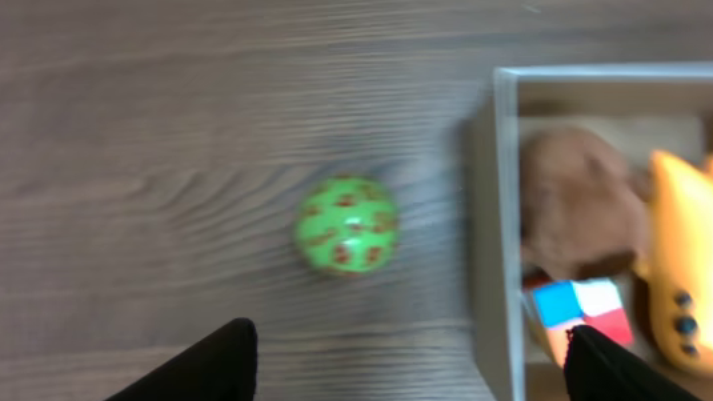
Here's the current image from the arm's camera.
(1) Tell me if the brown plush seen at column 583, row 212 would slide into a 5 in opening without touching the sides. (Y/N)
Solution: Y
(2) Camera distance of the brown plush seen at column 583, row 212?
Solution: 0.217 m, roughly.
